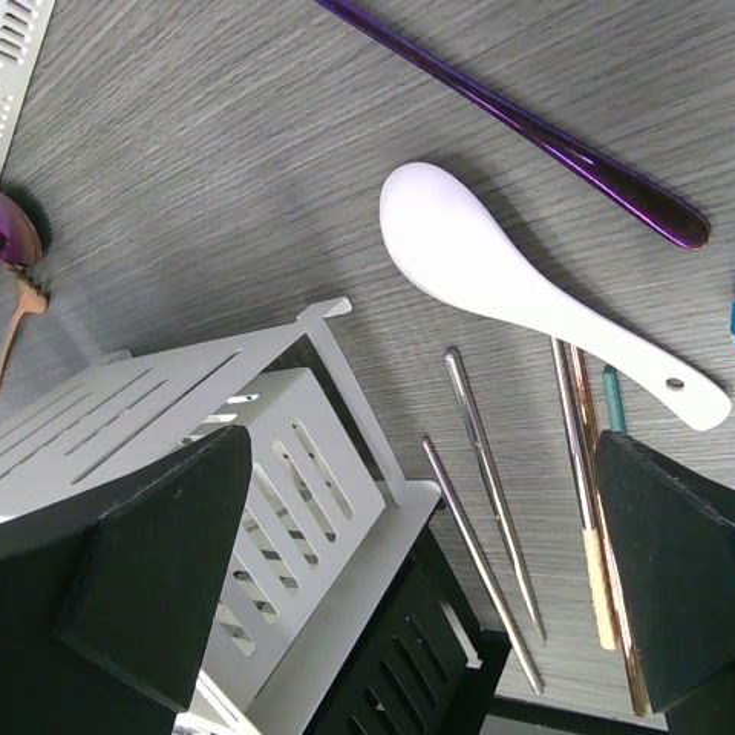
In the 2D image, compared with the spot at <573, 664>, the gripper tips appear higher.
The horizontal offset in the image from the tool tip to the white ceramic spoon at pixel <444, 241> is 0.3 inches right.
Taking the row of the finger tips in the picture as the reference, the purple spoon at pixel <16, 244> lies above it.
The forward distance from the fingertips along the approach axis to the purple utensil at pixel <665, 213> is 2.5 inches.
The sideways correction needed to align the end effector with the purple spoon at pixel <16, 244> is 8.4 inches left.
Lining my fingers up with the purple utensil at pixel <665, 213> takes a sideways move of 2.8 inches right.
